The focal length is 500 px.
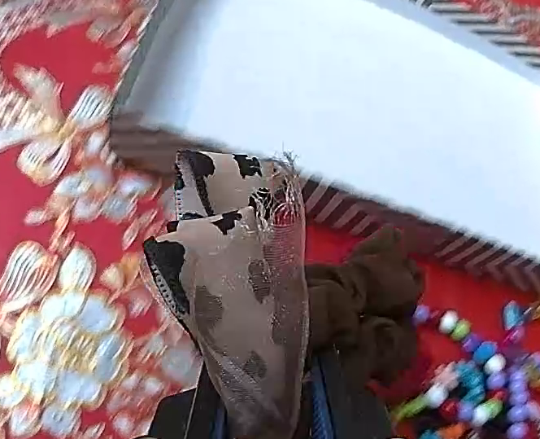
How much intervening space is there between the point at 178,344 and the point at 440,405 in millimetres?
124

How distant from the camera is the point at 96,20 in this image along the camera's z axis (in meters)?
0.292

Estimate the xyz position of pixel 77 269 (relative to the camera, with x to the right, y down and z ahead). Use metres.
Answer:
(-0.087, 0.022, 0.215)

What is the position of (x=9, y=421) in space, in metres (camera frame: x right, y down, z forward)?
(-0.108, 0.082, 0.175)

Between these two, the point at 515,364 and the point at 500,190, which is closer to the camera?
the point at 515,364

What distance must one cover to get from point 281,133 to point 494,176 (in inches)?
6.19

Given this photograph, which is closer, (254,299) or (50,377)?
(254,299)

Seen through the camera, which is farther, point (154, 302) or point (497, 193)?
point (497, 193)

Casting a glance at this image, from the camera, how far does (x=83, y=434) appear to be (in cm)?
18.3

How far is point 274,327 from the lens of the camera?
87 mm

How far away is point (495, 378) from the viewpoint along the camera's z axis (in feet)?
0.756

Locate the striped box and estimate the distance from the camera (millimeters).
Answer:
[354, 96], 319 millimeters

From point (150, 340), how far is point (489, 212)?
0.742 feet

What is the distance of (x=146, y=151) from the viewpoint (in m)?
0.234

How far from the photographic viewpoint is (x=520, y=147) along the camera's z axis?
354mm

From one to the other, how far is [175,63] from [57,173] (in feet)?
0.325

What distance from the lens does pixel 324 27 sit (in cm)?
34.7

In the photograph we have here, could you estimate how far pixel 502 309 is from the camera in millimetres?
274

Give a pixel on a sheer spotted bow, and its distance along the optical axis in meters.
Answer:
(251, 291), 0.084 meters
